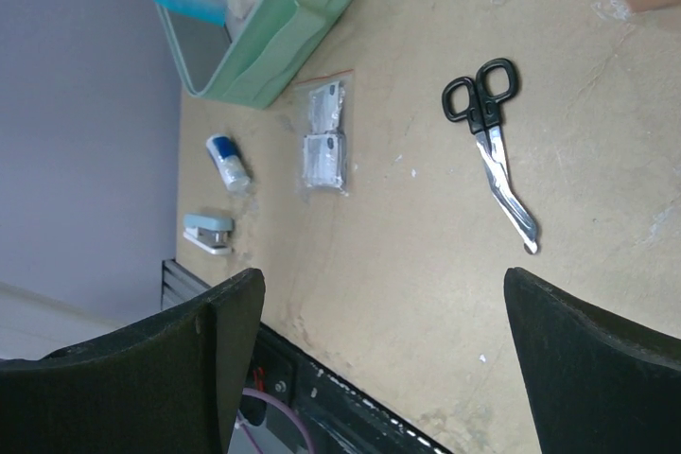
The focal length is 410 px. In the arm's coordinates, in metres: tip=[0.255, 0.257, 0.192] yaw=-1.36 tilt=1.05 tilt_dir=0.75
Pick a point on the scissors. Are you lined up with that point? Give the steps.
Scissors: pixel (481, 113)
Going straight down, the gripper lands at: (561, 245)
Gap right in the image ~ -0.057 m
Gap up in the image ~ 0.097 m
Image right, in the arm's axes = (cos(yaw), sin(yaw)) = (cos(-1.36), sin(-1.36)) = (0.209, -0.978)
Image up, in the arm's axes = (-sin(yaw), cos(yaw)) = (0.978, 0.209)
Move = gap right * image right + gap up * image up = -0.057 * (0.209, -0.978) + 0.097 * (0.978, 0.209) = (0.083, 0.076) m
Goal = tip + move = (0.255, 0.257) + (0.083, 0.076) = (0.338, 0.333) m
Distance to move = sqrt(0.083**2 + 0.076**2) = 0.113 m
Lined up (within 0.02 m)? 0.113 >= 0.02, so no
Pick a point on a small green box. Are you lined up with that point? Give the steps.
Small green box: pixel (236, 71)
Going straight down, the gripper lands at: (561, 245)
Gap right in the image ~ -0.294 m
Gap up in the image ~ 0.166 m
Image right, in the arm's axes = (cos(yaw), sin(yaw)) = (cos(-1.36), sin(-1.36)) = (0.209, -0.978)
Image up, in the arm's axes = (-sin(yaw), cos(yaw)) = (0.978, 0.209)
Move = gap right * image right + gap up * image up = -0.294 * (0.209, -0.978) + 0.166 * (0.978, 0.209) = (0.101, 0.322) m
Goal = tip + move = (0.255, 0.257) + (0.101, 0.322) = (0.356, 0.579) m
Distance to move = sqrt(0.101**2 + 0.322**2) = 0.337 m
Lined up (within 0.02 m)? 0.337 >= 0.02, so no
